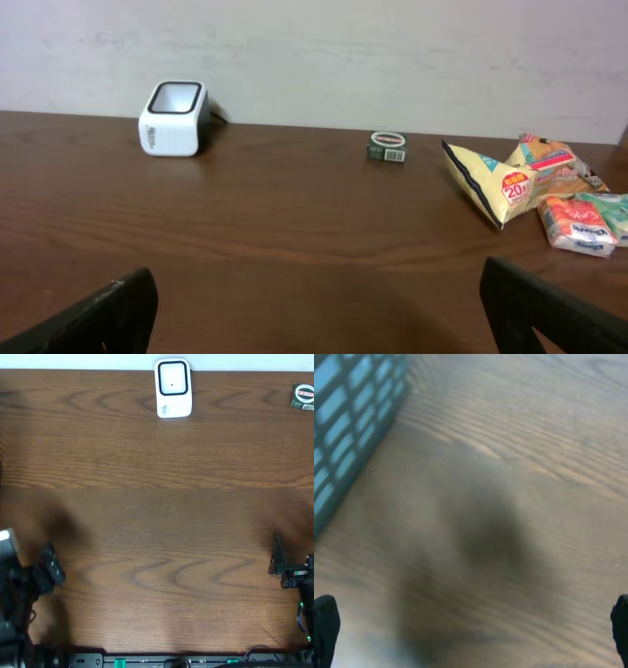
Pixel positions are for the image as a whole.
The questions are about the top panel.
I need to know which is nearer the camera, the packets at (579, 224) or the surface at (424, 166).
the packets at (579, 224)

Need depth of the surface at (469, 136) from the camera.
61.7 cm

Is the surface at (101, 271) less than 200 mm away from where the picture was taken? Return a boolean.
false

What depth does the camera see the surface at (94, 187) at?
42.0 cm

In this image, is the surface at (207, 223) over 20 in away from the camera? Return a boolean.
false

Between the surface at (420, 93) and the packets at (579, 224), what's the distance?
32.2 cm

